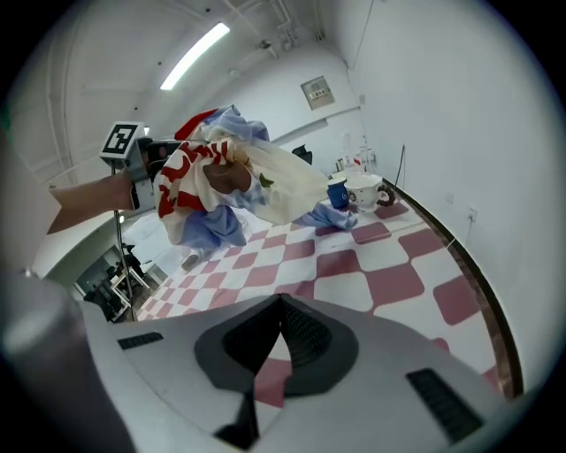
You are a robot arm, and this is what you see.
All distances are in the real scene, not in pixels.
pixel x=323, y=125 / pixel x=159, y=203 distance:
288.8 centimeters
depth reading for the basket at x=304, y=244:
not in view
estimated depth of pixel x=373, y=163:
213.2 centimeters
